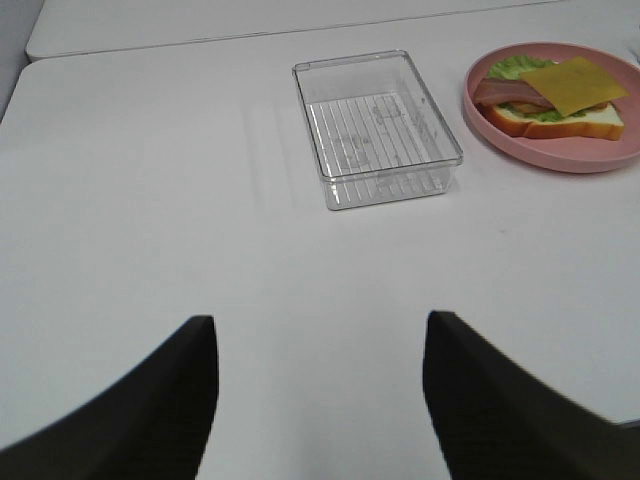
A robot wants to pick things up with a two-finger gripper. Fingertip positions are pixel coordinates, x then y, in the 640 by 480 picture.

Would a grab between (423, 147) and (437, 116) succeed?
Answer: No

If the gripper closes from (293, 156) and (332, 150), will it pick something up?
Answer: Yes

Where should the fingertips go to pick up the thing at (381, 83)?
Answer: [[404, 133], [455, 126]]

